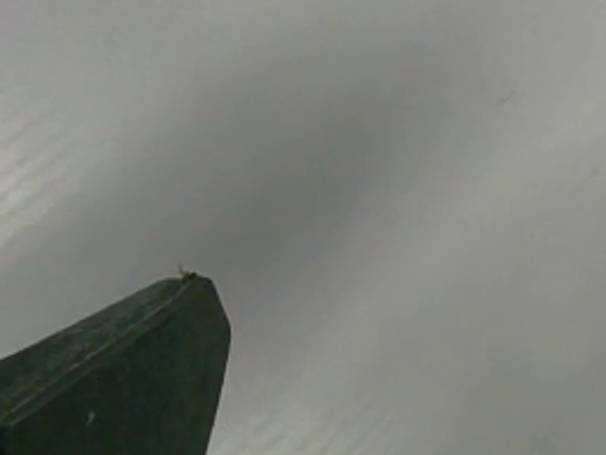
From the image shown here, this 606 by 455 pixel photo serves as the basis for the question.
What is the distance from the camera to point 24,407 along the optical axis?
0.102 meters

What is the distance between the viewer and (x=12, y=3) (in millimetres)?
260

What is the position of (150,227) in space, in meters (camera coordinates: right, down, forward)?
(-0.036, 0.000, 0.266)

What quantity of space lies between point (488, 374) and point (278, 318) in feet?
0.202

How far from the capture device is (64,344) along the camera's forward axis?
12.1 cm

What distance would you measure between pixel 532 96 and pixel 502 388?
8.5cm

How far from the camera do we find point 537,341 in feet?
0.943

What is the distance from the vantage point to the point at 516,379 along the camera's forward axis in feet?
0.938

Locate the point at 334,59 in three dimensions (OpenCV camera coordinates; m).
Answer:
(0.009, -0.045, 0.276)

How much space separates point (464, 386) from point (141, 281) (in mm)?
91

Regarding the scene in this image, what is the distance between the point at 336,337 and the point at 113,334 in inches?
6.20

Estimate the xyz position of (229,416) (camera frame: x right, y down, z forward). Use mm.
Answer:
(-17, 48, 270)

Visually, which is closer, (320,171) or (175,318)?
(175,318)

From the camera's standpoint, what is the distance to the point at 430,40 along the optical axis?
0.282 meters

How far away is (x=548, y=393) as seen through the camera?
11.34 inches

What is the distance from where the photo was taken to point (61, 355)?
0.117 m

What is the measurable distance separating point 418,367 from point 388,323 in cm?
1.5

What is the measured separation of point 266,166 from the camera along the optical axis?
0.272 m

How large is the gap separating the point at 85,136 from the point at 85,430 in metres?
0.161
